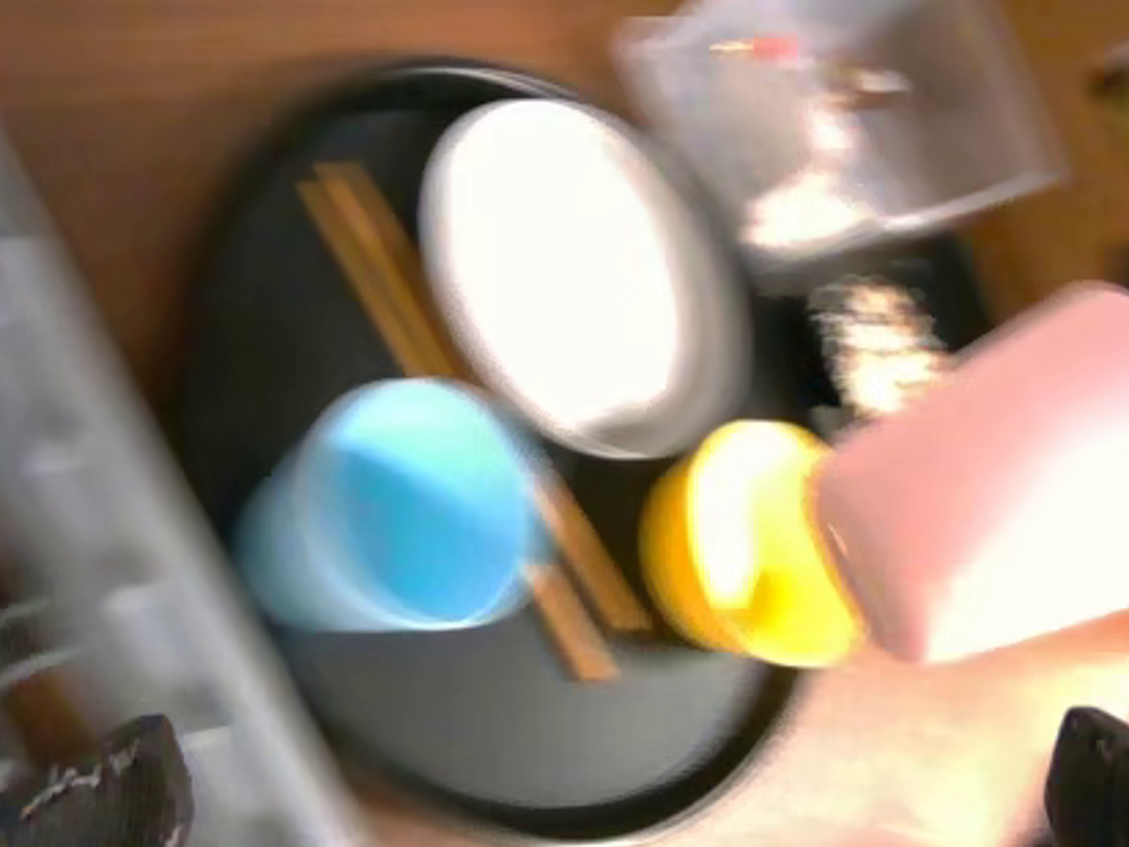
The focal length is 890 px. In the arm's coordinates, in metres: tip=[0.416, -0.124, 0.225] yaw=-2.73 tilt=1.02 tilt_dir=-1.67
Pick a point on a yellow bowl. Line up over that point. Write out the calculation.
Yellow bowl: at (741, 577)
Going straight down, the gripper lands at: (126, 783)
Gap right in the picture: about 0.252 m
Gap up in the picture: about 0.102 m
Picture right, in the arm's axes = (cos(yaw), sin(yaw)) = (cos(-2.73), sin(-2.73)) = (-0.916, -0.400)
Picture up, in the arm's axes = (-sin(yaw), cos(yaw)) = (0.400, -0.916)
Move = gap right * picture right + gap up * picture up = 0.252 * (-0.916, -0.400) + 0.102 * (0.400, -0.916) = (-0.190, -0.194) m
New position = tip + move = (0.416, -0.124) + (-0.190, -0.194) = (0.226, -0.318) m
Length of the move = sqrt((-0.190)^2 + (-0.194)^2) = 0.272 m
Lined up before moving (within 0.02 m)? 0.272 >= 0.02, so no
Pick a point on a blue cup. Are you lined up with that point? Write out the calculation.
Blue cup: at (387, 541)
Going straight down, the gripper lands at: (126, 783)
Gap right in the picture: about 0.057 m
Gap up in the picture: about 0.078 m
Picture right, in the arm's axes = (cos(yaw), sin(yaw)) = (cos(-2.73), sin(-2.73)) = (-0.916, -0.400)
Picture up, in the arm's axes = (-sin(yaw), cos(yaw)) = (0.400, -0.916)
Move = gap right * picture right + gap up * picture up = 0.057 * (-0.916, -0.400) + 0.078 * (0.400, -0.916) = (-0.021, -0.094) m
New position = tip + move = (0.416, -0.124) + (-0.021, -0.094) = (0.395, -0.218) m
Length of the move = sqrt((-0.021)^2 + (-0.094)^2) = 0.096 m
Lined up (within 0.02 m)? 0.096 >= 0.02, so no
